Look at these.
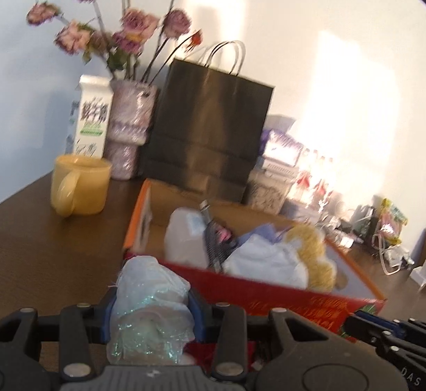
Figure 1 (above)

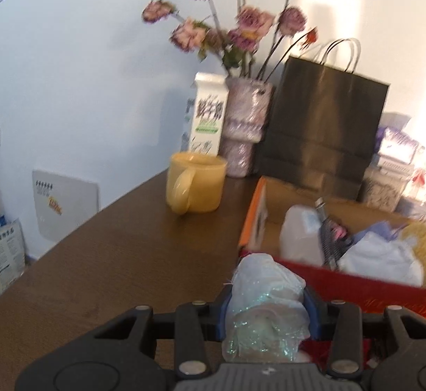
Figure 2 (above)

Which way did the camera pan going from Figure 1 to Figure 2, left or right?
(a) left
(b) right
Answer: (a)
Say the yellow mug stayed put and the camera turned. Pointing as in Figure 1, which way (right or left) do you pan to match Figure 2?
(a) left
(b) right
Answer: (a)
